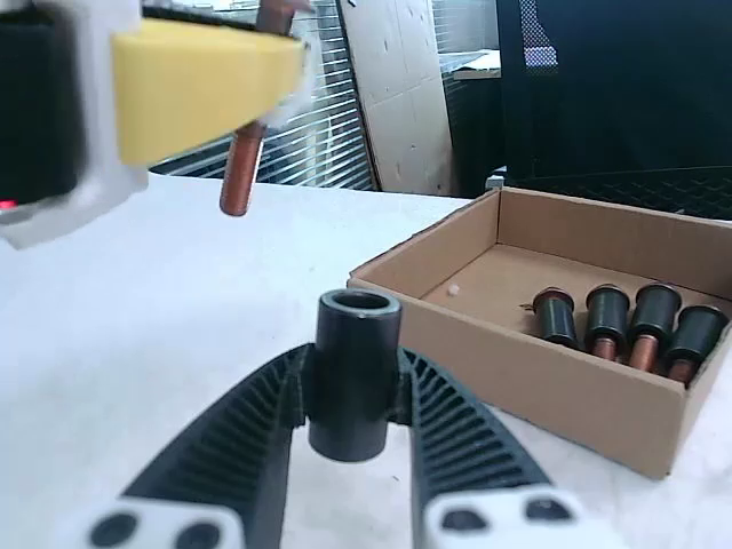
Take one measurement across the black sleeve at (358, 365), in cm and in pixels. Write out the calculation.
Physical span ≈ 4.3 cm
Edge pixels: (348, 462), (366, 291)
Span in the image = √((366 - 348)² + (462 - 291)²) = 172 px
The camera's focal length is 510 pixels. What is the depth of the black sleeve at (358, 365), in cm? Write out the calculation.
Depth = focal length × physical span / span in the image = 510 × 4.3 / 172 = 12.8 cm
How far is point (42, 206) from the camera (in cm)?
8.7
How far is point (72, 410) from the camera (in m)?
0.286
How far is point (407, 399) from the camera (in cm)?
12.1
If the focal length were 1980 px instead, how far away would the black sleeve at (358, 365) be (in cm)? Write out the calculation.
Depth = focal length × physical span / span in the image = 1980 × 4.3 / 172 = 49.5 cm
